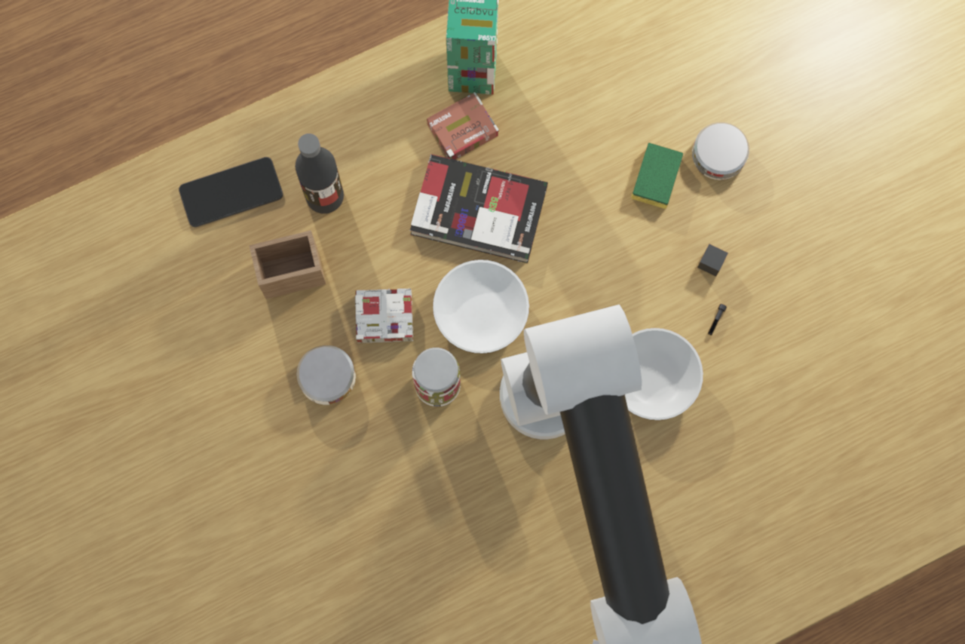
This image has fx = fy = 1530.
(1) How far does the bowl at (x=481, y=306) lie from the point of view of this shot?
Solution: About 7.6 feet
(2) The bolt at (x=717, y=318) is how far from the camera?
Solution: About 7.6 feet
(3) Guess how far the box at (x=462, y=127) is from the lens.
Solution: About 7.7 feet
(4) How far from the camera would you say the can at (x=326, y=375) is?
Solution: About 7.4 feet
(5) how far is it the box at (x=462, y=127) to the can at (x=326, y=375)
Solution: About 1.4 feet
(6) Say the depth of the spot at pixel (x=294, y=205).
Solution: About 7.7 feet
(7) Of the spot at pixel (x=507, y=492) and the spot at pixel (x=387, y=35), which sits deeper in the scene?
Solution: The spot at pixel (x=387, y=35)
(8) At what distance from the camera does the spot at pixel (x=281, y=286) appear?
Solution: About 7.5 feet
